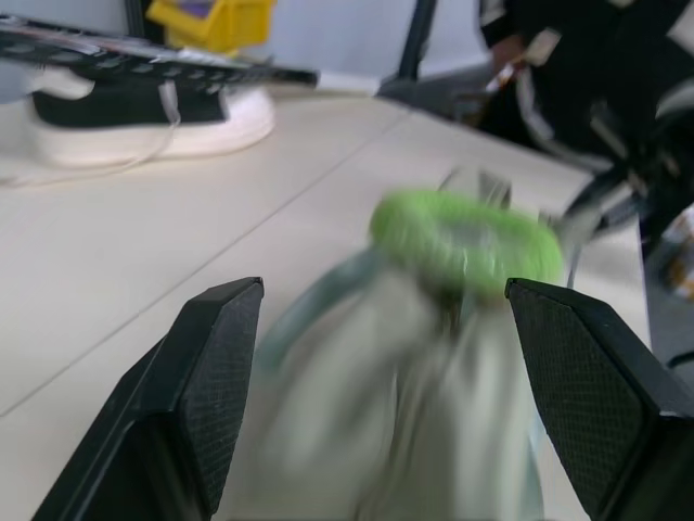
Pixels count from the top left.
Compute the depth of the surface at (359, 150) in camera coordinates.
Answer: 59.3 cm.
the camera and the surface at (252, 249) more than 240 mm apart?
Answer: Yes.
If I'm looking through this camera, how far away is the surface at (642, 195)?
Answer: 27.3 cm.
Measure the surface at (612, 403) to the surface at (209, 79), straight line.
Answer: 44.2 cm.
